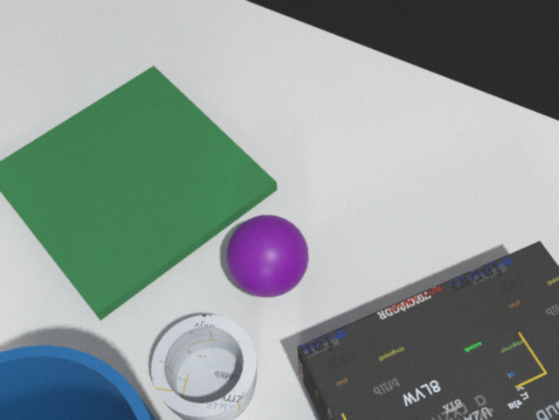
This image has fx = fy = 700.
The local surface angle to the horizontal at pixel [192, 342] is 85 degrees.
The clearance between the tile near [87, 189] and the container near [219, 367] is 1.2 inches.
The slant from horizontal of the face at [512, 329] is 0 degrees.
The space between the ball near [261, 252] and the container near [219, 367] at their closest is 0.6 inches.
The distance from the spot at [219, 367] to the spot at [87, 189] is 4.0 inches.
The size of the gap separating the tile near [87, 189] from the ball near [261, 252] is 0.6 inches.
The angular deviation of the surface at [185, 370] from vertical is 89 degrees.
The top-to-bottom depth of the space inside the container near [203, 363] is 0.7 inches.
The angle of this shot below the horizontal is 58 degrees.
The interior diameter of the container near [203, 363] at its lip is 1.1 inches.
